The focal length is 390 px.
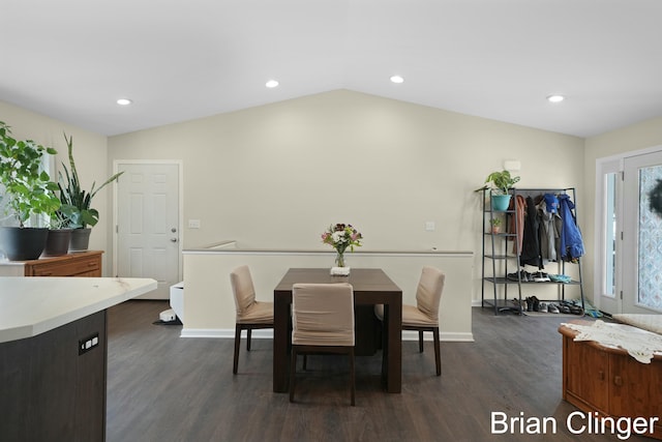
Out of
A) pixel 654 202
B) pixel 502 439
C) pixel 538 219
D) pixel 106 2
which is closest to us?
pixel 502 439

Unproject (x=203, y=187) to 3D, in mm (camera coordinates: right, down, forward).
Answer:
(-1840, -477, 5562)

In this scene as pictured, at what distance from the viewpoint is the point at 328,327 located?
2592 mm

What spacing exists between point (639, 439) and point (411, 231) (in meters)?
3.59

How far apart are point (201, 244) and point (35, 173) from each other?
2354 millimetres

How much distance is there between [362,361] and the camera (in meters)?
3.34

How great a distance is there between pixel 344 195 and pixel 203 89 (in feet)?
7.57

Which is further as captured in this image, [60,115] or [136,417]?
[60,115]

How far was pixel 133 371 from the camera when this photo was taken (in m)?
3.10

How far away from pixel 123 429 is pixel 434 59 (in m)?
4.08

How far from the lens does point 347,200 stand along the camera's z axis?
18.3 feet

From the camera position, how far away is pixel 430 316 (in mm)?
3055

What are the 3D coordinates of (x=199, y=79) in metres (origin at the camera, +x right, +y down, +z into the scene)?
(-1.46, -1.57, 4.27)

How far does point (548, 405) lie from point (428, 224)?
318 cm

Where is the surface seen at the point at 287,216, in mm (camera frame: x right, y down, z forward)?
(-632, -59, 5551)

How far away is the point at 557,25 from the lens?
9.80ft

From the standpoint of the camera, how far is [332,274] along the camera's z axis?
340 cm

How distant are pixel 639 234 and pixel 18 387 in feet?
18.4

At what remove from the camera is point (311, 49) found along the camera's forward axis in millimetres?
4078

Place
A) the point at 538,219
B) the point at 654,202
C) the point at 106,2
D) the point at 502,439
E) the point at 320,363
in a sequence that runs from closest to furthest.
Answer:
the point at 502,439 < the point at 106,2 < the point at 320,363 < the point at 654,202 < the point at 538,219

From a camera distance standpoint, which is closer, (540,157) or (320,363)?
(320,363)

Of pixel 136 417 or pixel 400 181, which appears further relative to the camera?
pixel 400 181

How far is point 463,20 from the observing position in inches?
124
